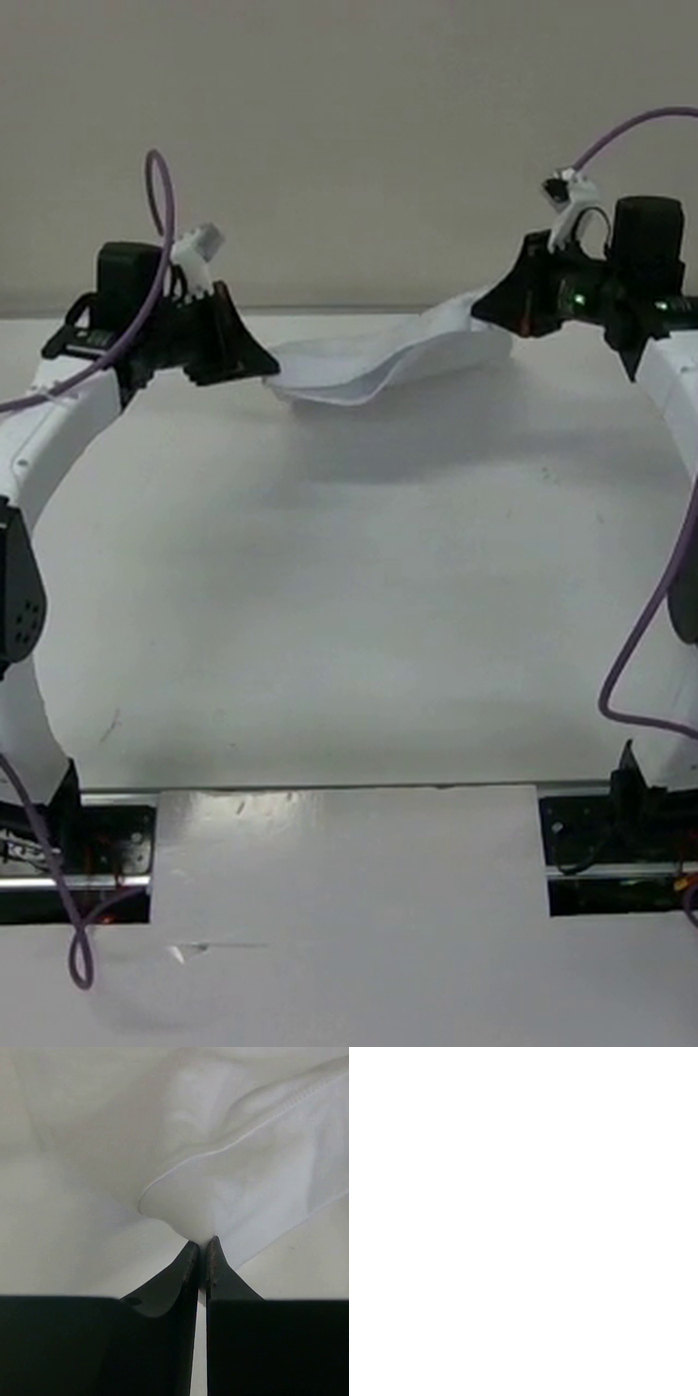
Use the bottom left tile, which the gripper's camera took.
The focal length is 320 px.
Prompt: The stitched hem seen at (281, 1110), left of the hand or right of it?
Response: Right!

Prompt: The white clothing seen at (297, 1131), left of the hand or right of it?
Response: Right!

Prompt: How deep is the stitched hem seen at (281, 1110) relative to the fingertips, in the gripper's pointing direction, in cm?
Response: 8.6 cm.

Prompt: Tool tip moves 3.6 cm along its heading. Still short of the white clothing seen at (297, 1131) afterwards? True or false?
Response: true

